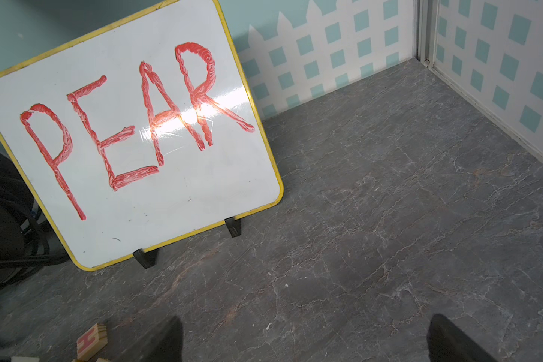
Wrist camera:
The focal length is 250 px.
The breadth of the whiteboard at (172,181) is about 34.9 centimeters.
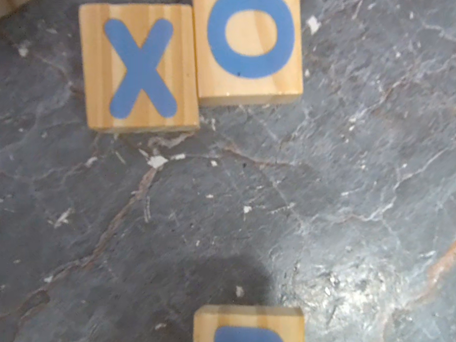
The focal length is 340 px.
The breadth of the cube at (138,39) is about 2.9 centimeters.
